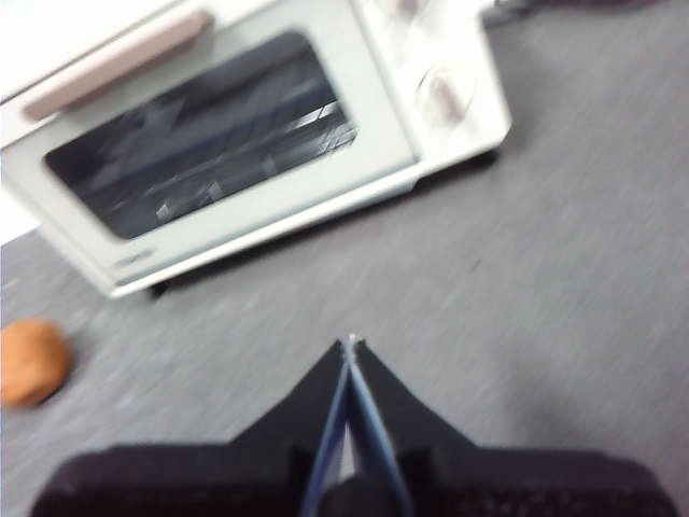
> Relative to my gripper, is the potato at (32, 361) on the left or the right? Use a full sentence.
The lateral correction needed for the potato at (32, 361) is to the left.
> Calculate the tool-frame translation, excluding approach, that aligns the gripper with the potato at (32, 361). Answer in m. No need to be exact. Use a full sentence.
The in-plane displacement from the gripper axis to the potato at (32, 361) amounts to 0.25 meters to the left and 0.14 meters down.
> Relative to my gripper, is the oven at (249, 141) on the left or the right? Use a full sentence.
The lateral correction needed for the oven at (249, 141) is to the left.
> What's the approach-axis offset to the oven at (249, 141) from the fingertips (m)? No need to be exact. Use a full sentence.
Ignoring sideways offset, the oven at (249, 141) is ahead of the fingertips along the gripper's pointing direction by 0.24 meters.
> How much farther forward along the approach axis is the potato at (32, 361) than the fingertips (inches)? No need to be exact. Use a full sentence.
The remaining forward travel before the fingers are even with the potato at (32, 361) is 8 inches.
